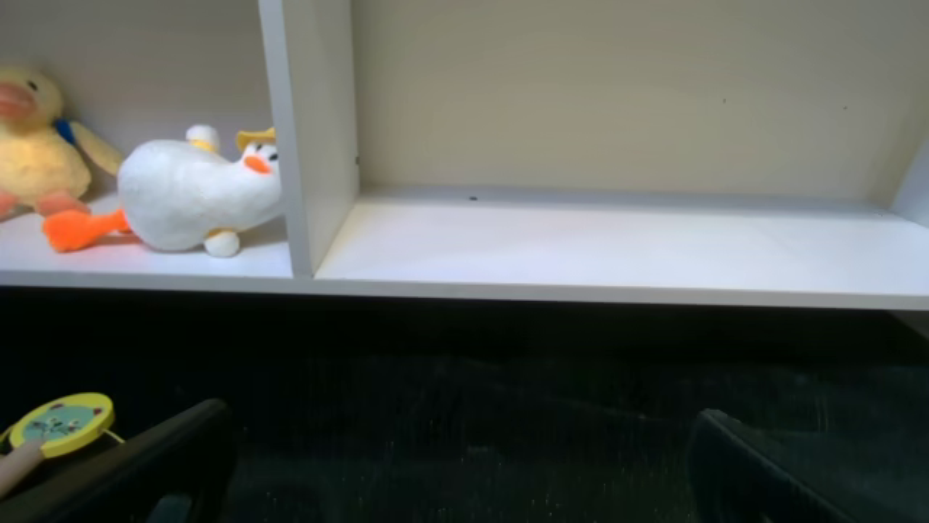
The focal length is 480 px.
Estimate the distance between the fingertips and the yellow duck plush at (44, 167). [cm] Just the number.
45.0

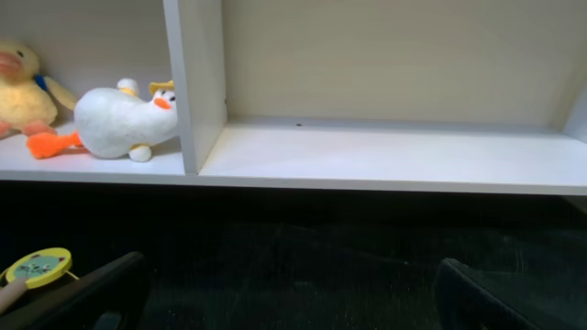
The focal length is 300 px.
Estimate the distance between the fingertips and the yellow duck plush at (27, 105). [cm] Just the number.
45.0

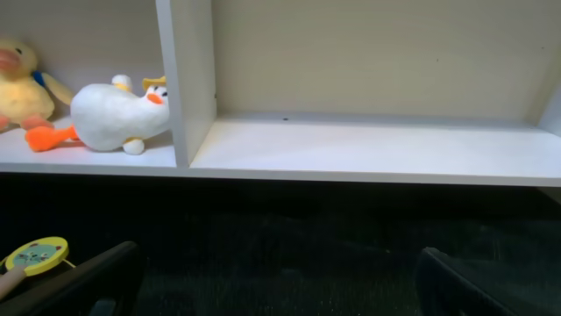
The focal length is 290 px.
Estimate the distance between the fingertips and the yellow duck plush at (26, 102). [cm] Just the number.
44.9

